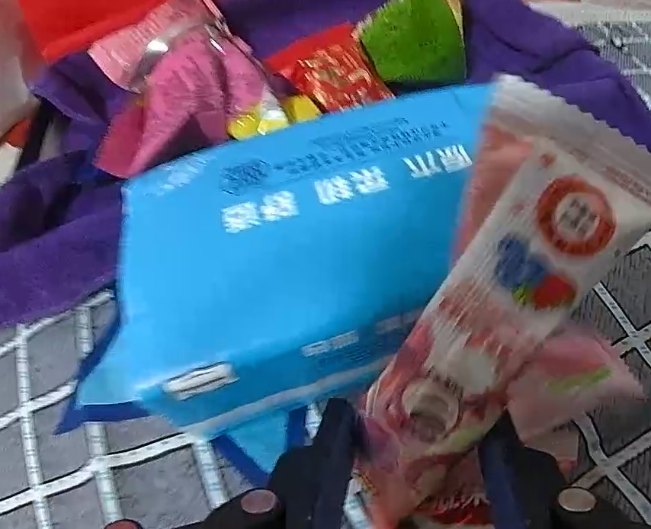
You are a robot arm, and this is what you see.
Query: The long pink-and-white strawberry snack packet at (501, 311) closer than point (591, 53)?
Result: yes
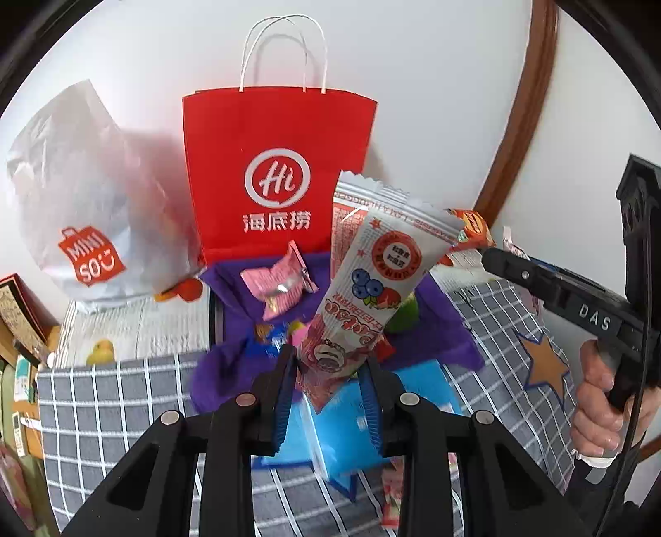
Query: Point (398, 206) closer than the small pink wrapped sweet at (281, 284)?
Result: yes
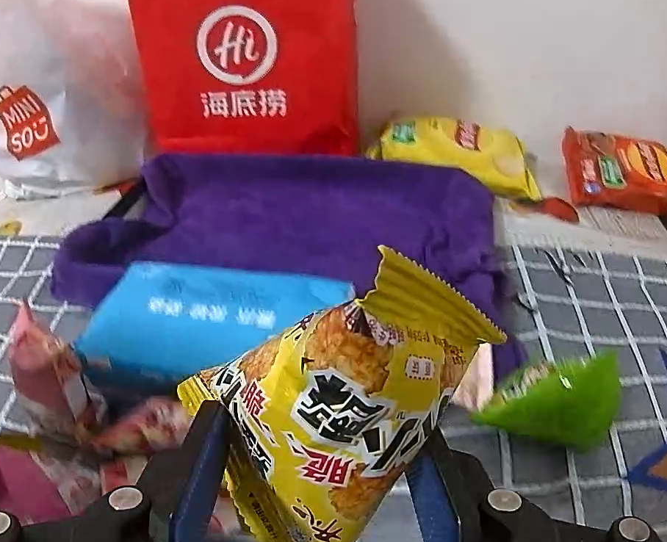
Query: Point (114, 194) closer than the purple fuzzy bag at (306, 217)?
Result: no
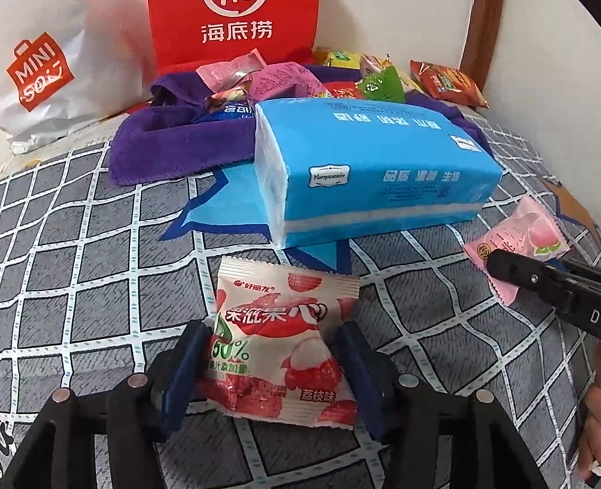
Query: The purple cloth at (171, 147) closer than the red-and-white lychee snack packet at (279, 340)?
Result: no
